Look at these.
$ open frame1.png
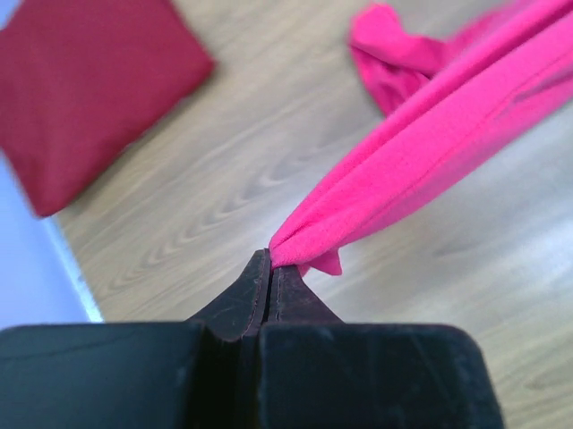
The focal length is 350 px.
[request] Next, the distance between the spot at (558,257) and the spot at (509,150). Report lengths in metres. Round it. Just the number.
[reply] 0.10
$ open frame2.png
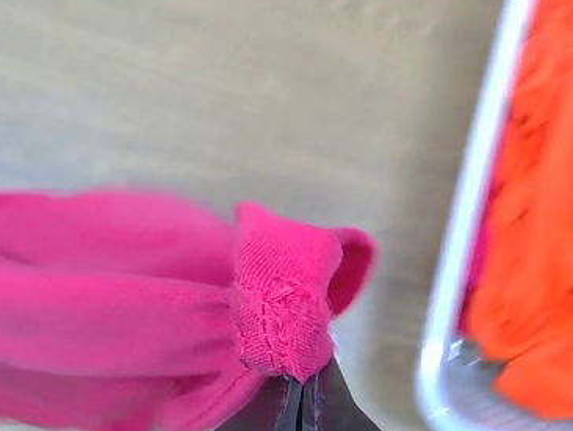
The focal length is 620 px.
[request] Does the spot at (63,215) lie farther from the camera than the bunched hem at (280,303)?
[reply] yes
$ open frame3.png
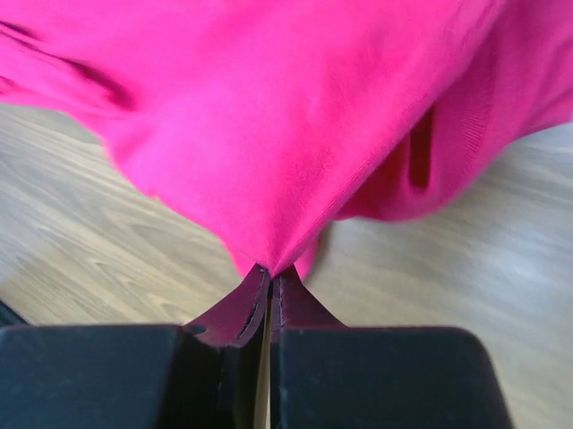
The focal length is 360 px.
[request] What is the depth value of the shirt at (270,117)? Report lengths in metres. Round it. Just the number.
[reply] 0.17
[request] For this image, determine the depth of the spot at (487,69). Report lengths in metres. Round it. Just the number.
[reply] 0.14
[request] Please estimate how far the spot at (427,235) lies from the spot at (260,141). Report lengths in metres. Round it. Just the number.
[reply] 0.10
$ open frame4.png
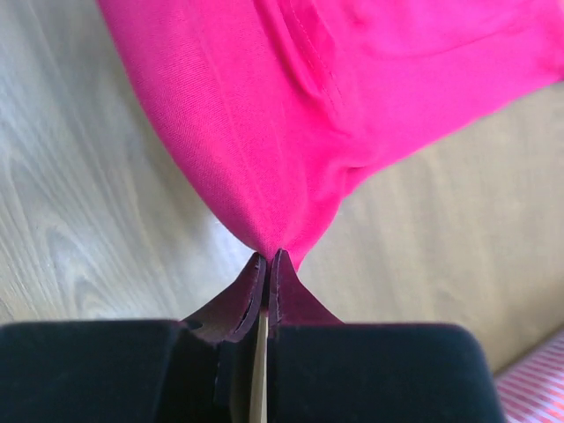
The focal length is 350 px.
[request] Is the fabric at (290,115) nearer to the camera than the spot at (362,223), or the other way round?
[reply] fabric at (290,115)
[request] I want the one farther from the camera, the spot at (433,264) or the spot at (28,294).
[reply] spot at (433,264)
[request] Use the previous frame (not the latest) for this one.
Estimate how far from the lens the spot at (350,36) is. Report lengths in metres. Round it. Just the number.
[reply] 0.16
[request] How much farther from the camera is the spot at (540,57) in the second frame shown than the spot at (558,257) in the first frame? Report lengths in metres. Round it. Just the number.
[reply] 0.10
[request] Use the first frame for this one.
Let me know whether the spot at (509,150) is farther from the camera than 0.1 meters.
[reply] yes
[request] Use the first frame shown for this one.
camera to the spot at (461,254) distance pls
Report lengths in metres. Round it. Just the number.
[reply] 0.31
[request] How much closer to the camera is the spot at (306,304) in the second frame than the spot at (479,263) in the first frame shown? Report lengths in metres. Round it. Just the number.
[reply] 0.17
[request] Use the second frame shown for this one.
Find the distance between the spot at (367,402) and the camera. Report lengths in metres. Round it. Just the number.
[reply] 0.42
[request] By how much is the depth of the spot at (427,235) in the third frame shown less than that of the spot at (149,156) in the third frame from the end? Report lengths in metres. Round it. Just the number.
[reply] 0.26
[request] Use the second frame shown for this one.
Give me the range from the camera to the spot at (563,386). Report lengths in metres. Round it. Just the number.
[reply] 0.38
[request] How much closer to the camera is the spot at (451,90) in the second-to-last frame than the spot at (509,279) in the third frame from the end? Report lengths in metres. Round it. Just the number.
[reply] 0.24
